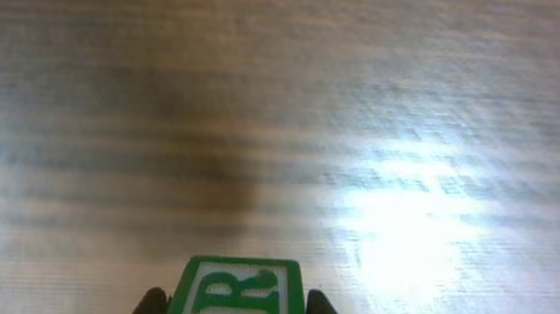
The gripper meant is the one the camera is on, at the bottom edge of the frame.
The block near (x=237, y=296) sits 1.4 centimeters from the gripper's fingertips.
